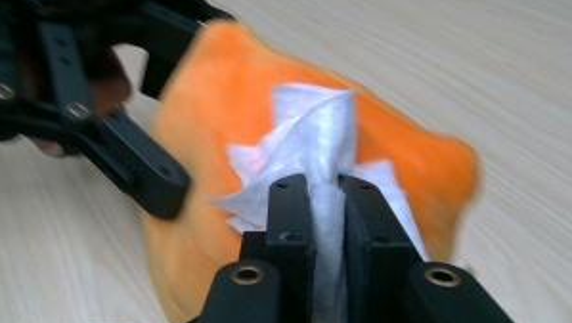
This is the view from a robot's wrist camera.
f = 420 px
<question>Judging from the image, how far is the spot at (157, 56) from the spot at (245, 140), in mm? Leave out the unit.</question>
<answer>106</answer>
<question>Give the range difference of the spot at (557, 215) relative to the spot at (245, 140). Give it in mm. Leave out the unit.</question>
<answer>127</answer>
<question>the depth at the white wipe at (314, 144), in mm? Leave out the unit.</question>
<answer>103</answer>
